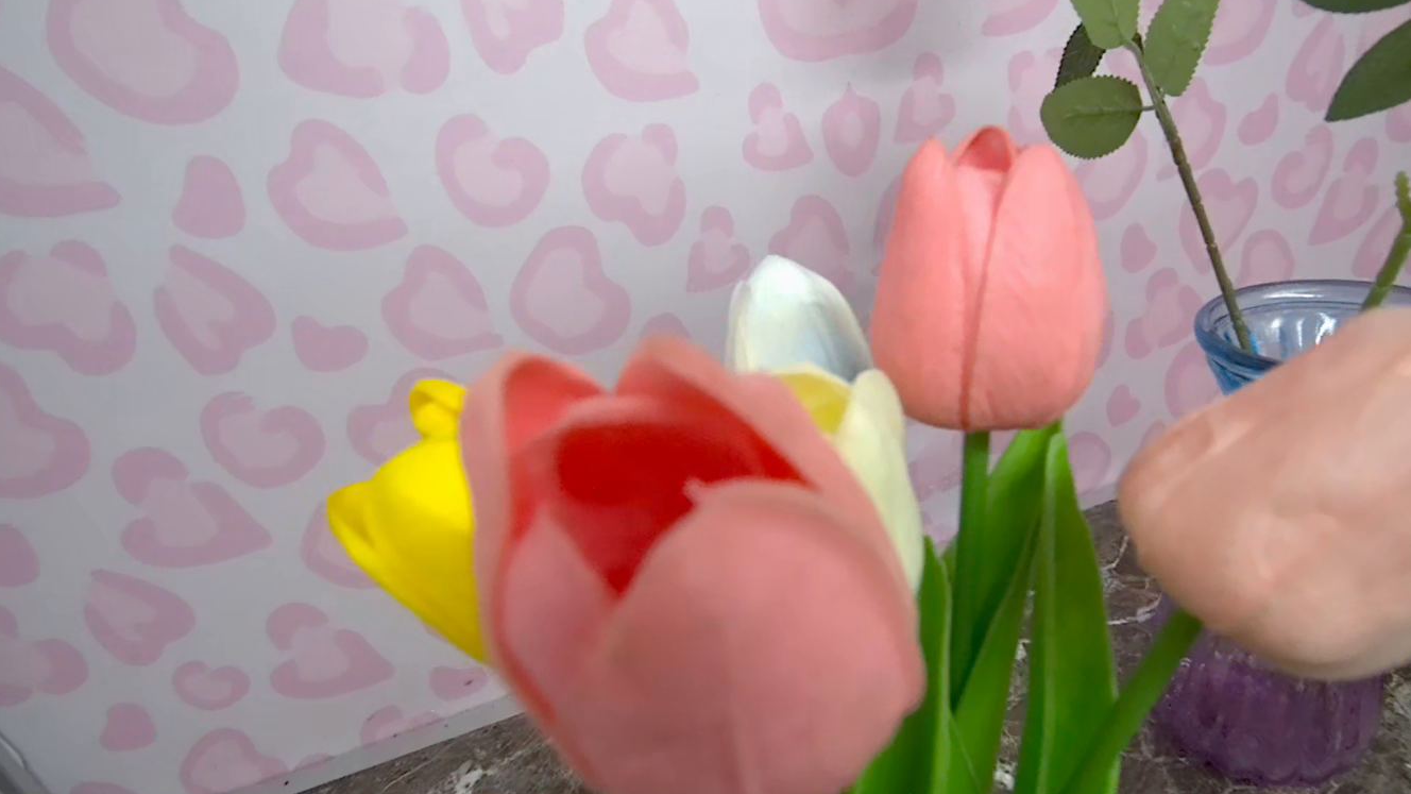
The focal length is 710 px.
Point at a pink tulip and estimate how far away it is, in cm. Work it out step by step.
Position in the image: (990, 306)
Edges: (883, 261), (1105, 303)
Apparent size = √((1105 − 883)² + (303 − 261)²) = 226 px
Actual size ≈ 3.2 cm
Depth = focal length × actual size ÷ apparent size = 710 × 3.2 ÷ 226 = 10.1 cm
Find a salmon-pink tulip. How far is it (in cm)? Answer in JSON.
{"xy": [1344, 510], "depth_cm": 8.0}
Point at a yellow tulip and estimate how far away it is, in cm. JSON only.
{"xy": [402, 519], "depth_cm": 8.9}
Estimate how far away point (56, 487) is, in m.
0.386
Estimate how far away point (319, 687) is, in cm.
47.7
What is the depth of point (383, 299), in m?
0.403
